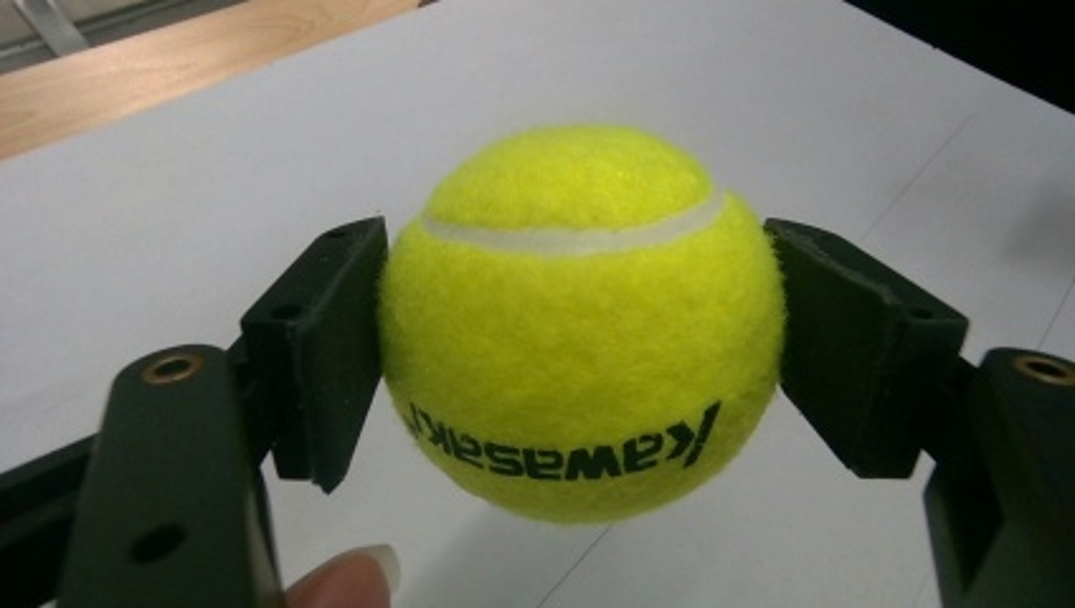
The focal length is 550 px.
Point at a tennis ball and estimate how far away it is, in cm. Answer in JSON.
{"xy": [579, 312], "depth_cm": 7.8}
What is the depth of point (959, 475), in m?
0.072
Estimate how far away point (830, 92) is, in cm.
36.7
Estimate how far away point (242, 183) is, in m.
0.257
